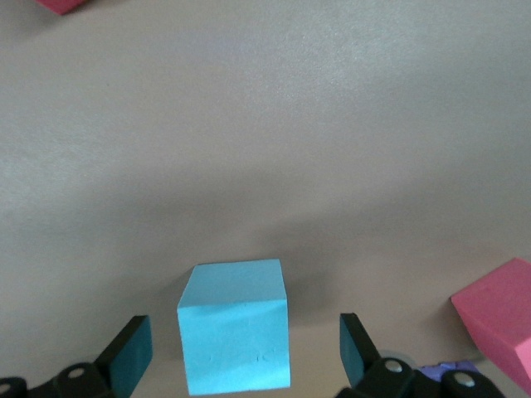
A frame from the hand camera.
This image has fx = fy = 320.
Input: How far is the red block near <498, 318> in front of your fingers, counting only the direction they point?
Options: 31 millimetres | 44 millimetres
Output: 44 millimetres
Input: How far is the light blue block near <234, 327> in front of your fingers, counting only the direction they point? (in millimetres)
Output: 13 millimetres
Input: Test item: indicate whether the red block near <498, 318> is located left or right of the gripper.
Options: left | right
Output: right
